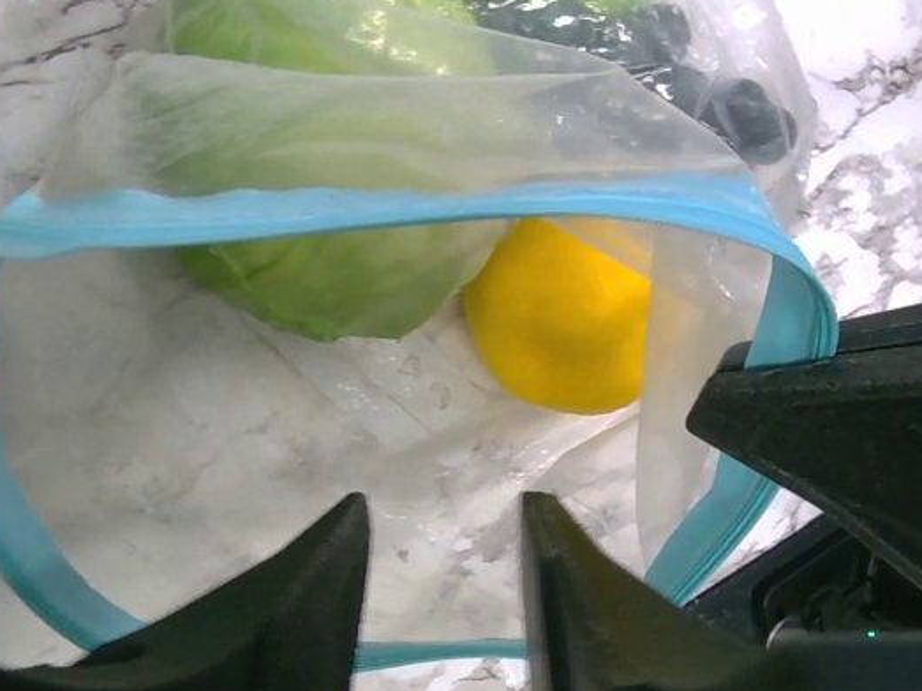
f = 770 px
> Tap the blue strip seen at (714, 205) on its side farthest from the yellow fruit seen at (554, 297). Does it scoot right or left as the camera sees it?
Left
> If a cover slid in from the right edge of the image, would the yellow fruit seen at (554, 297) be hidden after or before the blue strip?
After
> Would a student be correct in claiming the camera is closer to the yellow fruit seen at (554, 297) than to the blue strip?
No
